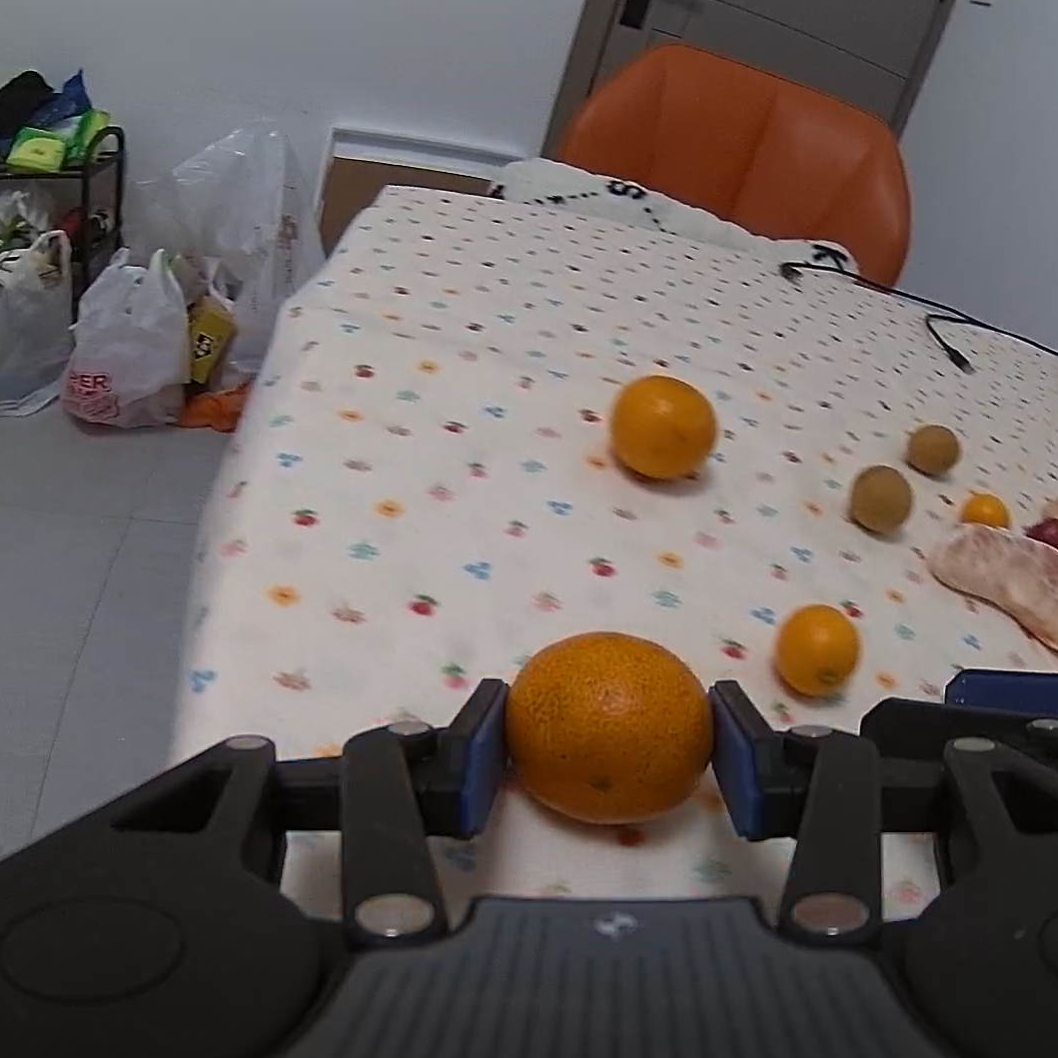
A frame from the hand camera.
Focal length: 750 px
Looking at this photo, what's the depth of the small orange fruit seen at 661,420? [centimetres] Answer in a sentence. Relative to the camera, the small orange fruit seen at 661,420 sits at a depth of 25.2 centimeters.
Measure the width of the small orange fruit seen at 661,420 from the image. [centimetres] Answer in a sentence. The physical width of the small orange fruit seen at 661,420 comes out to 3.7 centimeters.
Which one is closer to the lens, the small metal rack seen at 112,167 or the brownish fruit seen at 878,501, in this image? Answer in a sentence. When the small metal rack seen at 112,167 and the brownish fruit seen at 878,501 are compared by distance to the camera, the closer is the brownish fruit.
